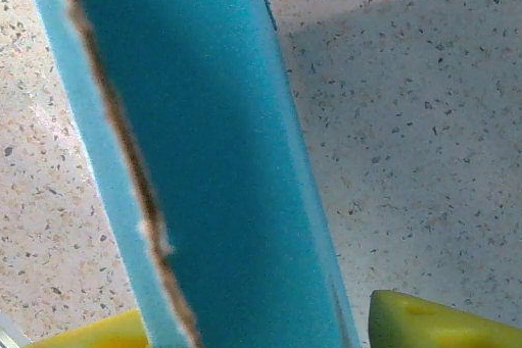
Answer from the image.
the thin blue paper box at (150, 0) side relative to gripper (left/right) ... left
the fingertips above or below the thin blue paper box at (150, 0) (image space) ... below
